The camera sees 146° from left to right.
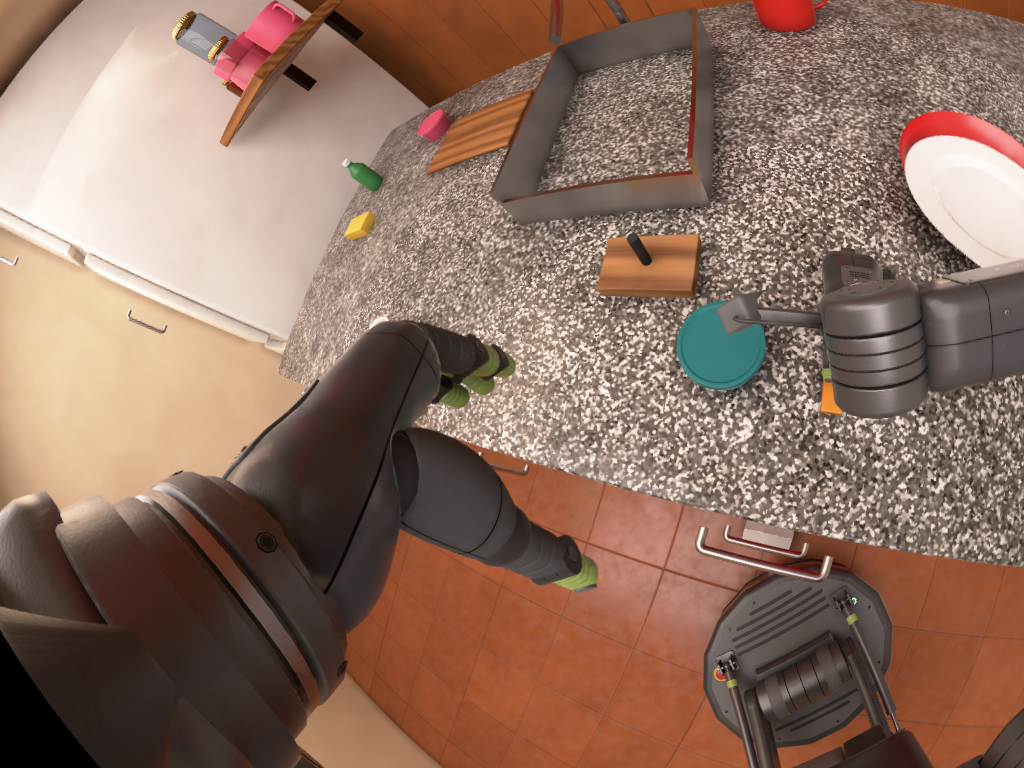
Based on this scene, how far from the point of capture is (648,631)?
110.4cm

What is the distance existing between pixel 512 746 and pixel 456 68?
10.454 ft

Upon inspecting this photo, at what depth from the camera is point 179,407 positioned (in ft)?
4.43

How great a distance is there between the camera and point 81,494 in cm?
96.4

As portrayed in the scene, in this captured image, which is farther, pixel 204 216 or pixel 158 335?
pixel 158 335

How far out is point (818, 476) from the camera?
0.33m

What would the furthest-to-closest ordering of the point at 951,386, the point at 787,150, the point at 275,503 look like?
the point at 787,150
the point at 951,386
the point at 275,503

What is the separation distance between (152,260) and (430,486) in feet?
5.07

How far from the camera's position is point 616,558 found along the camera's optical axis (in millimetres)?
1264

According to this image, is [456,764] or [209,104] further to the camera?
[456,764]

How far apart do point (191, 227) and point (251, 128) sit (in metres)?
0.46

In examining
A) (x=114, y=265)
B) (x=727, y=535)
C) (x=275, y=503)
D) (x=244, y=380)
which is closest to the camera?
(x=275, y=503)

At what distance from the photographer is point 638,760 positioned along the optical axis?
91.3 centimetres

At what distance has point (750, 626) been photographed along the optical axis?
2.459 ft

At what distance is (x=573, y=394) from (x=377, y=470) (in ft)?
1.56

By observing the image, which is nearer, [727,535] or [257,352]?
[727,535]

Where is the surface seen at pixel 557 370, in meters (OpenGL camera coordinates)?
(0.065, 0.019, -0.573)

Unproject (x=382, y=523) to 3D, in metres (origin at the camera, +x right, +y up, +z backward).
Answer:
(-0.027, -0.030, -0.079)

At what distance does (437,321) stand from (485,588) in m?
1.23

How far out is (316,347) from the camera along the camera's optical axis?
112.6cm

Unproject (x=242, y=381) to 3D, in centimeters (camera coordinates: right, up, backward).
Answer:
(-125.6, 1.2, -158.5)

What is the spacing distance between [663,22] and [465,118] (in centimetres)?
66.2

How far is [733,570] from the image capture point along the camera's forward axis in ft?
3.35
